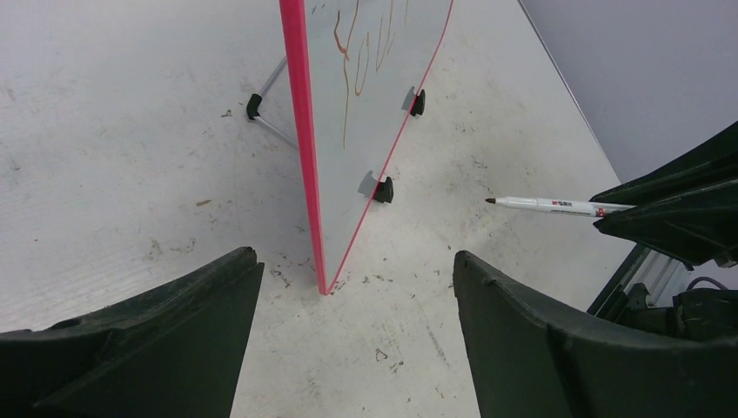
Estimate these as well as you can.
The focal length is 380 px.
Which way is the white marker at (593,209), left or right of the gripper jaws?
right
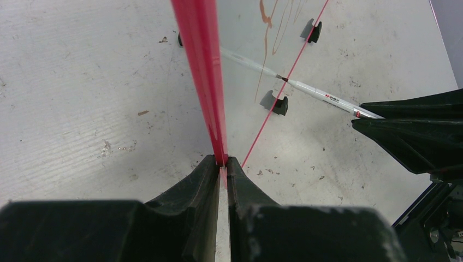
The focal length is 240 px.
Which way is the white marker at (320,95), left or right of the gripper jaws?
right
